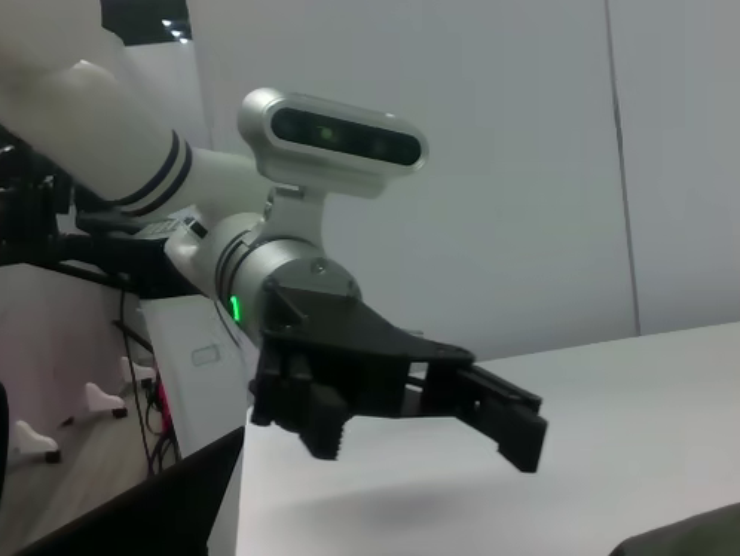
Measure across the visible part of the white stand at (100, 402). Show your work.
True size ≈ 17.1 cm
Edge pixels: (87, 395), (125, 415)
Apparent size = √((125 − 87)² + (415 − 395)²) = 43 px
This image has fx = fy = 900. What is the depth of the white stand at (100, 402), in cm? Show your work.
Distance = focal length × true size ÷ apparent size = 900 × 17.1 ÷ 43 = 357.9 cm
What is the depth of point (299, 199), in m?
0.580
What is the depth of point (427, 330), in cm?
87.0
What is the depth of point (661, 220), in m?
0.898
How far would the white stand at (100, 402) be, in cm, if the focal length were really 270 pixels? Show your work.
Distance = focal length × true size ÷ apparent size = 270 × 17.1 ÷ 43 = 107.4 cm
